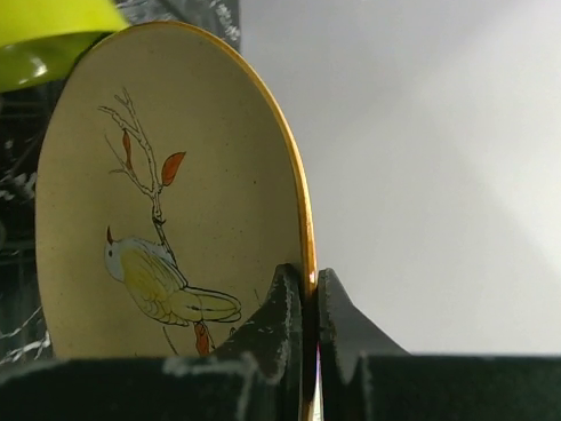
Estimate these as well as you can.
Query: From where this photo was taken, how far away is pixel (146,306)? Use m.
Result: 0.211 metres
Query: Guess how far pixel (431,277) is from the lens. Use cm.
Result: 80.8 centimetres
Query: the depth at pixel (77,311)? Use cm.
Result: 23.6 centimetres
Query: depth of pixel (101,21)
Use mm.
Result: 253 millimetres
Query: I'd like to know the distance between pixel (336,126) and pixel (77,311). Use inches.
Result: 26.2 inches
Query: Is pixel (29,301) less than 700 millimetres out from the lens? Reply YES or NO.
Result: YES
